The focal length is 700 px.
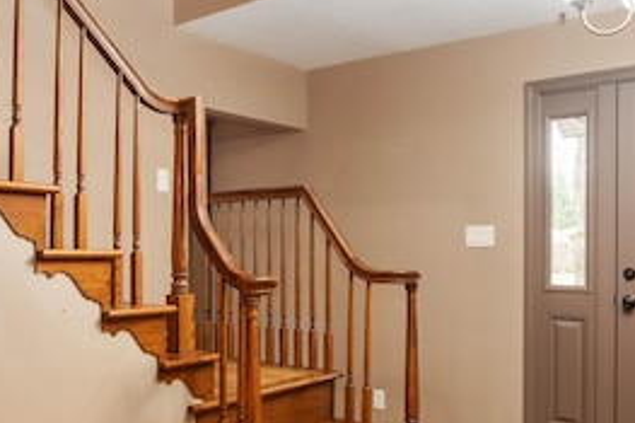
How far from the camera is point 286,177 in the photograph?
480 centimetres

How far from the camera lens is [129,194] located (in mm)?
3687

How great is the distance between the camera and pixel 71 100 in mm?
3415

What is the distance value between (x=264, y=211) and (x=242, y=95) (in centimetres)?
87

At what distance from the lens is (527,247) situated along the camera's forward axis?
385 cm

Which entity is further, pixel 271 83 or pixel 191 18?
pixel 271 83

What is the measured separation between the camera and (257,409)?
228 cm

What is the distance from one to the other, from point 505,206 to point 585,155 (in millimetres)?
467

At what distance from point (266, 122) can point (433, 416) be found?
6.73 feet

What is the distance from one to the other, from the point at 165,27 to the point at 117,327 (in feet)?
6.68

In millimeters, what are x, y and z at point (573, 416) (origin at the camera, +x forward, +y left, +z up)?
(3747, -1320, -1081)

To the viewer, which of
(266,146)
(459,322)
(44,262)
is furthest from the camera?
(266,146)

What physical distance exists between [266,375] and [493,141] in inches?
70.5

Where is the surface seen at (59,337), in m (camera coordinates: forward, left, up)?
(2.12, 0.82, -0.40)

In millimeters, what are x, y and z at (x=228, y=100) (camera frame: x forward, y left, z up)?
(4095, 537, 642)

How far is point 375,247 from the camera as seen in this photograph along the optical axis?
440 cm

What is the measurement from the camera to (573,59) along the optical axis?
3738mm

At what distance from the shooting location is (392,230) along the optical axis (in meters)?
4.33

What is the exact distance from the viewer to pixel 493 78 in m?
3.99

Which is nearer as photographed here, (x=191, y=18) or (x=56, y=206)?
(x=56, y=206)

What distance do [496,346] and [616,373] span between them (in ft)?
1.99

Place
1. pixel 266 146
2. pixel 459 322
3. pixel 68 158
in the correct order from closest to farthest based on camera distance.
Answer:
pixel 68 158, pixel 459 322, pixel 266 146

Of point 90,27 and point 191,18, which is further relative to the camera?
point 191,18
